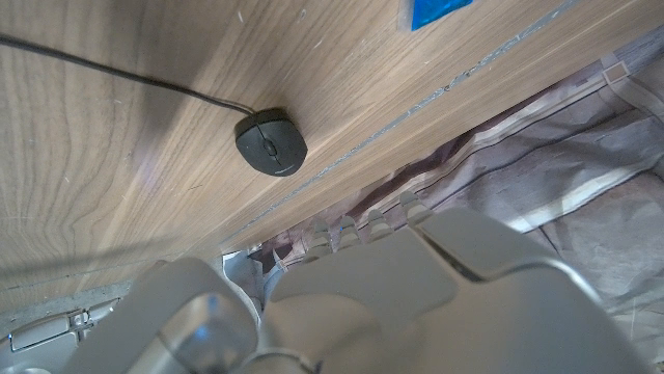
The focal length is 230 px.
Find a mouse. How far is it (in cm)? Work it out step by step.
Location: (271, 143)
Edges: (246, 160), (295, 127)
Apparent size = √((295 - 246)² + (160 - 127)²) = 59 px
True size ≈ 5.5 cm
Distance from the camera = focal length × true size / apparent size = 230 × 5.5 / 59 = 21.4 cm
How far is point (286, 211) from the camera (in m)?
0.578
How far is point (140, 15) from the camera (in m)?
0.108
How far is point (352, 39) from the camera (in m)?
0.163
